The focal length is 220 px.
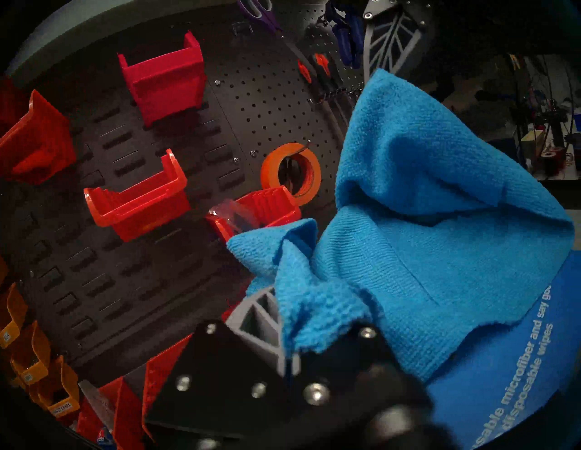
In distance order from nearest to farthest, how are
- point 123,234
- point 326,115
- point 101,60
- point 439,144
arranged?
point 439,144
point 123,234
point 101,60
point 326,115

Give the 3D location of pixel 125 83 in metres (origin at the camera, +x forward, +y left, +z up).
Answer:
(0.321, 0.287, 0.248)

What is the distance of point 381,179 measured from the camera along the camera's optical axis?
0.491 ft

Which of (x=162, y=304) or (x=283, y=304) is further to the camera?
(x=162, y=304)

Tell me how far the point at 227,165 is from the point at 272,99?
17.2 centimetres

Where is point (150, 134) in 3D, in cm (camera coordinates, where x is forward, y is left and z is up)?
(34.8, 23.8, 15.7)

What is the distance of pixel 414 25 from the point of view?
0.421 ft

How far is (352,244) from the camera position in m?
0.142

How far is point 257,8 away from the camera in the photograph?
324 millimetres

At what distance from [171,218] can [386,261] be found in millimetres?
231

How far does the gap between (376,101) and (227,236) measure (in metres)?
0.202

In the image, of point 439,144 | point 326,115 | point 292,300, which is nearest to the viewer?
point 292,300

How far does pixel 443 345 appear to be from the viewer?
81 millimetres

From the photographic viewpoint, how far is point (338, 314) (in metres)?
0.082

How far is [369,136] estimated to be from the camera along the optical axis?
0.489 ft

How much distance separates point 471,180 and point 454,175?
11 mm

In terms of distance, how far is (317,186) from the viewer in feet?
1.407

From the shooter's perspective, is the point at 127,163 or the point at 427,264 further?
the point at 127,163

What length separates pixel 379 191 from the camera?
0.154 meters

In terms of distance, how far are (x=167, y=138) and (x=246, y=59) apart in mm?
231

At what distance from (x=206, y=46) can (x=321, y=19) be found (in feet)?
1.063

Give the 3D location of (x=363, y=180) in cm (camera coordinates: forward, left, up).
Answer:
(15.7, -5.4, 3.2)

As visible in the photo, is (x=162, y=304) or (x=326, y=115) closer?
(x=162, y=304)
